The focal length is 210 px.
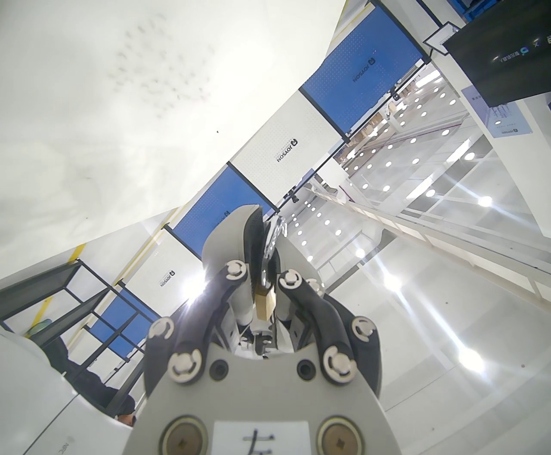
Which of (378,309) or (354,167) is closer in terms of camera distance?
(378,309)

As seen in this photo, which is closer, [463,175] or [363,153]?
[463,175]

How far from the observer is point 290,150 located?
10.259 feet

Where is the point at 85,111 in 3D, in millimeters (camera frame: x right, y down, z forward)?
(-140, -90, 149)

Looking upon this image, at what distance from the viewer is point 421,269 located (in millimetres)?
7372

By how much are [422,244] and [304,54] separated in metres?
9.35

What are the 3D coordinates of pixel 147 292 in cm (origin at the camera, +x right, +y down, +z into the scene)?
(-256.0, 135.5, 429.7)

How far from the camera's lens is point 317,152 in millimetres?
3090

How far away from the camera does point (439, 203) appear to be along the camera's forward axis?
24.039ft

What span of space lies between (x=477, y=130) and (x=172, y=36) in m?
10.41

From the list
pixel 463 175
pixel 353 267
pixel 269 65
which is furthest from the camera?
pixel 353 267

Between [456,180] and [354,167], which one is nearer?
[456,180]

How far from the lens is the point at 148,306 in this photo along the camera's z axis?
432.8 cm

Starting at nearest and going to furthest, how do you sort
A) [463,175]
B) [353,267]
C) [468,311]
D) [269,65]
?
[269,65] < [468,311] < [463,175] < [353,267]

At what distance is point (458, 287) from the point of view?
20.707 feet

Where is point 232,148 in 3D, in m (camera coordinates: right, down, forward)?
(-0.101, -0.230, 0.595)

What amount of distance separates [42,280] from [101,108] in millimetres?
2396

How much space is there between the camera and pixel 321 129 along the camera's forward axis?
300.2 centimetres

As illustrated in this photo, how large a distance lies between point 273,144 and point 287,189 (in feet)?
2.36

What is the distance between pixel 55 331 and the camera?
1.58 m

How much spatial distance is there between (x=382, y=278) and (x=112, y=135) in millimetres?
9726

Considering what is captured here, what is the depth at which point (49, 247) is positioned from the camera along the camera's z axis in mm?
263

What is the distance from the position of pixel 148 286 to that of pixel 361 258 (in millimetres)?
8345
